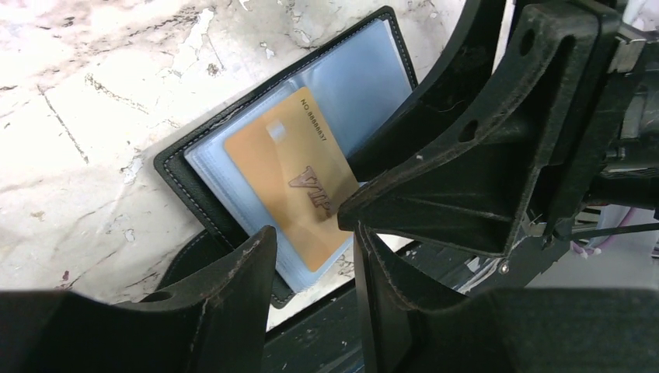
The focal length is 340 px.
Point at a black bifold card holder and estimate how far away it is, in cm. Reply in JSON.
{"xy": [355, 73], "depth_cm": 19.0}
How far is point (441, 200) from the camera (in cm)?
15.0
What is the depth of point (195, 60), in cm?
15.3
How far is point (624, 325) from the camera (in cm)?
3.2
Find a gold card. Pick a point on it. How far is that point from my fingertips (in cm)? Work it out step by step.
Where the fingertips would meet: pixel (316, 233), depth ≈ 14.9 cm
Gold card: pixel (284, 151), depth ≈ 17.2 cm
Ahead = object depth - fingertip depth = 17.2 - 14.9 = 2.3 cm
Right of the fingertips ≈ -1.7 cm
Down from the fingertips ≈ -3.8 cm
Total distance = √(ahead² + right² + down²) = √(2.3² + (-1.7)² + (-3.8)²) = 4.8 cm
